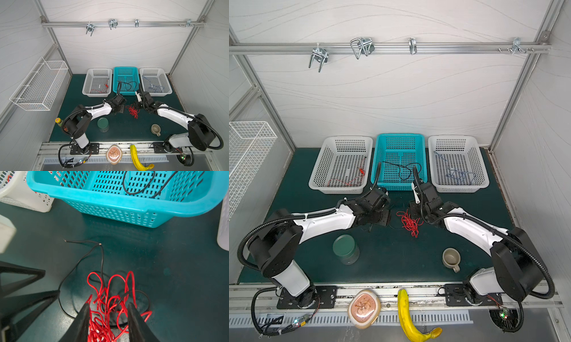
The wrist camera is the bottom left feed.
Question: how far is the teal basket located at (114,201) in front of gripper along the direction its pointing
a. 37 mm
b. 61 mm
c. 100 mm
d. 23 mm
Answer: b. 61 mm

